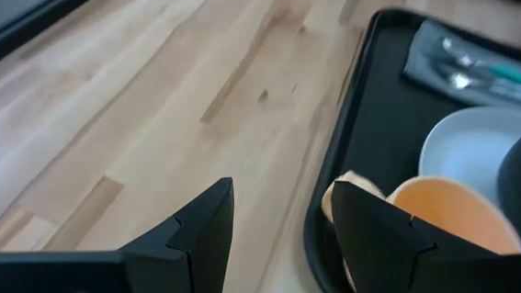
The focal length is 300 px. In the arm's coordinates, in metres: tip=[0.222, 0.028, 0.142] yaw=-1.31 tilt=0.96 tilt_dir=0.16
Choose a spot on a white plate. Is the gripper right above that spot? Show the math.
White plate: pixel (472, 137)
Spot straight below the gripper: (243, 273)
Offset right in the image ≈ 0.262 m
Offset up in the image ≈ 0.148 m
Image right, in the arm's axes = (cos(yaw), sin(yaw)) = (cos(-1.31), sin(-1.31)) = (0.258, -0.966)
Image up, in the arm's axes = (-sin(yaw), cos(yaw)) = (0.966, 0.258)
Move = offset right × image right + offset up × image up = 0.262 × (0.258, -0.966) + 0.148 × (0.966, 0.258) = (0.211, -0.215) m
Target = tip + move = (0.222, 0.028) + (0.211, -0.215) = (0.433, -0.187) m
Length of the move = √(0.211² + (-0.215)²) = 0.301 m
Lined up (within 0.02 m)? 0.301 ≥ 0.02, so no
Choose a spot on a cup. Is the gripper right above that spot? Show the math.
Cup: pixel (434, 198)
Spot straight below the gripper: (243, 273)
Offset right in the image ≈ 0.124 m
Offset up in the image ≈ 0.035 m
Image right, in the arm's axes = (cos(yaw), sin(yaw)) = (cos(-1.31), sin(-1.31)) = (0.258, -0.966)
Image up, in the arm's axes = (-sin(yaw), cos(yaw)) = (0.966, 0.258)
Move = offset right × image right + offset up × image up = 0.124 × (0.258, -0.966) + 0.035 × (0.966, 0.258) = (0.066, -0.111) m
Target = tip + move = (0.222, 0.028) + (0.066, -0.111) = (0.288, -0.083) m
Length of the move = √(0.066² + (-0.111)²) = 0.129 m
Lined up (within 0.02 m)? 0.129 ≥ 0.02, so no
